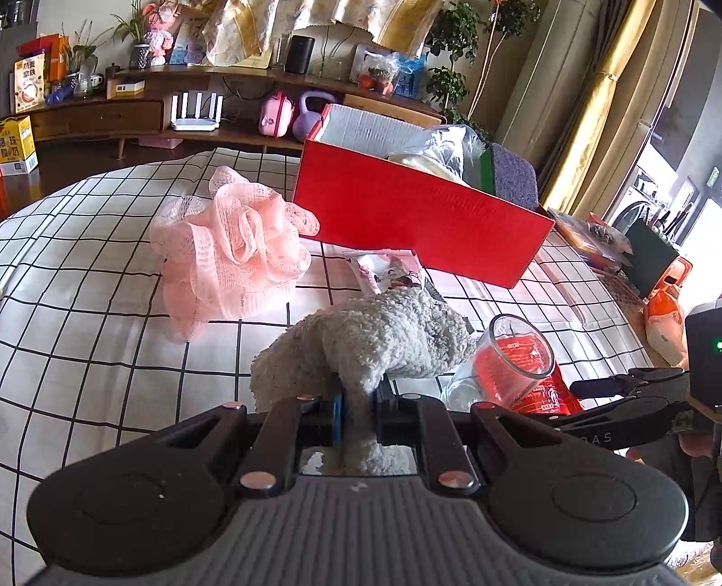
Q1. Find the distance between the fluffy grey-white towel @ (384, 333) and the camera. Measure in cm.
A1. around 13.2 centimeters

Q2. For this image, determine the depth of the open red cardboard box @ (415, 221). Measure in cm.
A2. around 32.6 centimeters

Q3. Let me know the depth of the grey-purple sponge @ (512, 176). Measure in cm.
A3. around 34.1 centimeters

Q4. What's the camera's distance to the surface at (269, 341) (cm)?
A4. around 24.2 centimeters

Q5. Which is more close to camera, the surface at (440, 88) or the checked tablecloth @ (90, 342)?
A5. the checked tablecloth @ (90, 342)

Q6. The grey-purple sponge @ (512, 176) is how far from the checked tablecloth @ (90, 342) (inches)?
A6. around 17.3 inches

